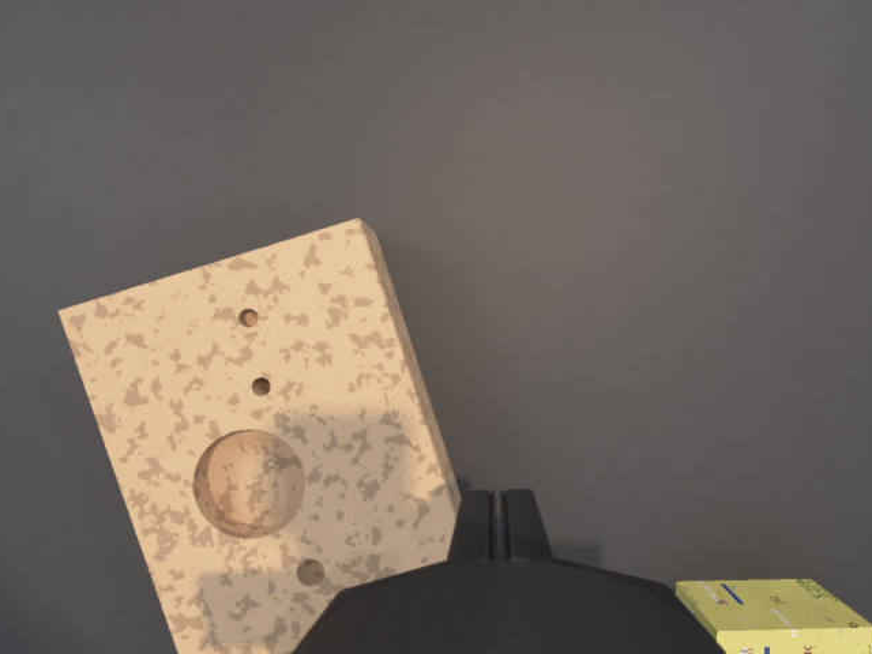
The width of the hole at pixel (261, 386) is 0.2 inches.
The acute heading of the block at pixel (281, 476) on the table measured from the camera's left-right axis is 72°.
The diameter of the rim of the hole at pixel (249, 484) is 1.2 inches.
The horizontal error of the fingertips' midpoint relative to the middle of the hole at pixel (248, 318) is 3.2 inches.
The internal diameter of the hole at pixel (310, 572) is 0.3 inches.
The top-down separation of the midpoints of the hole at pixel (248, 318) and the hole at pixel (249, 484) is 1.8 inches.
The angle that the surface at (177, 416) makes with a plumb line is 90°.
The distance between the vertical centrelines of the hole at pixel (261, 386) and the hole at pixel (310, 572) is 2.1 inches.
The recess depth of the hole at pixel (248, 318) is 0.2 inches.
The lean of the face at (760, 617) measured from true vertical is 0°.
